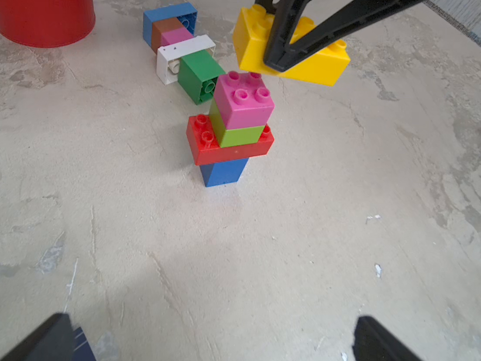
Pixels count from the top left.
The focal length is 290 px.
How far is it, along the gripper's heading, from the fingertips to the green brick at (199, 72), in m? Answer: 0.234 metres
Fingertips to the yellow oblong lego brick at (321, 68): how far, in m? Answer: 0.141 metres
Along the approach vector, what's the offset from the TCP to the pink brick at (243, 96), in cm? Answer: 11.9 centimetres
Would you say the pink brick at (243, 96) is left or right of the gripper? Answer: right
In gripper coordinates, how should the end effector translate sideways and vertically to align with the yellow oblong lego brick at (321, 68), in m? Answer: right by 0.061 metres; up by 0.057 metres
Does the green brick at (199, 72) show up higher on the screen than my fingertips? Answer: yes
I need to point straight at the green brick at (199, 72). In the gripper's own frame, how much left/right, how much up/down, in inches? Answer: left by 0.7 inches; up by 1.3 inches
